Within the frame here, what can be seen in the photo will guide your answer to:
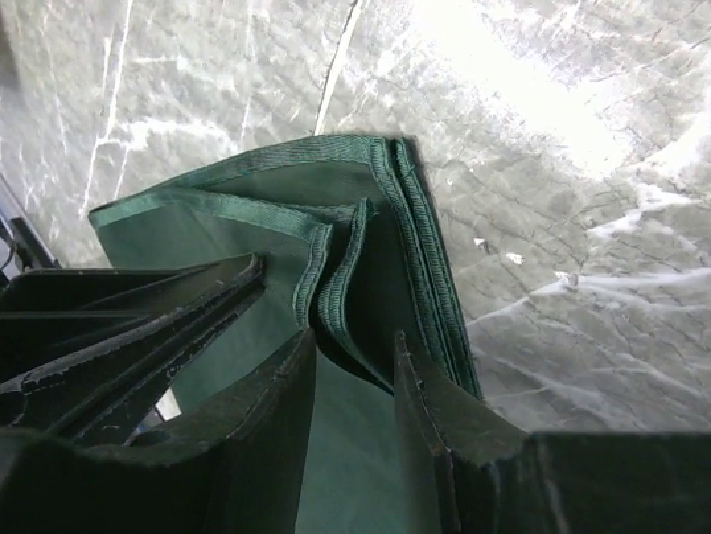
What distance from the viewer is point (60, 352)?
158 mm

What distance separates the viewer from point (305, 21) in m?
0.163

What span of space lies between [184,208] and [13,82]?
26.8cm

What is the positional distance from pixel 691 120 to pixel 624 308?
0.146ft

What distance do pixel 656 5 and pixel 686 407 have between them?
88 millimetres

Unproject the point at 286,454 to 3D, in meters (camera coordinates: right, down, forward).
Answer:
(-0.015, 0.039, 0.108)

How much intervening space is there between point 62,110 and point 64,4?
0.080 meters

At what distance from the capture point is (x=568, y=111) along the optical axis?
0.378ft

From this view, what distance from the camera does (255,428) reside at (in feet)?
0.270

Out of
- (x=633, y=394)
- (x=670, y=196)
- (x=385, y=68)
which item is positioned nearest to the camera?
(x=670, y=196)

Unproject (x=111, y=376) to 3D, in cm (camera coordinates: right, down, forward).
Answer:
(-6.7, 3.0, 14.2)

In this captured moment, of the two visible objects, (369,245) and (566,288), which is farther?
(369,245)

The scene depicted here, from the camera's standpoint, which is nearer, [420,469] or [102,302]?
[420,469]

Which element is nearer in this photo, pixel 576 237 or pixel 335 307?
pixel 576 237

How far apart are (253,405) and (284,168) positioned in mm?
118

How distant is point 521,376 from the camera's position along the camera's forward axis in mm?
151

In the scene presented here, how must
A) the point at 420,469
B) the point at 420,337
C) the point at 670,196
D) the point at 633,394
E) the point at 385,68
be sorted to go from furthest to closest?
the point at 420,337 > the point at 385,68 > the point at 633,394 > the point at 670,196 > the point at 420,469

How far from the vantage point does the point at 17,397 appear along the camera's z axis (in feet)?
0.420

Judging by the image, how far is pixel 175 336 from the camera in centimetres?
15.4

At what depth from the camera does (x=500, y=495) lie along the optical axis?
0.140 ft

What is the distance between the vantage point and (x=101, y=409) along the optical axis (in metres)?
0.141

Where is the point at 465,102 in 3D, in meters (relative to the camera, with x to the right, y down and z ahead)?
(0.028, -0.042, 0.133)
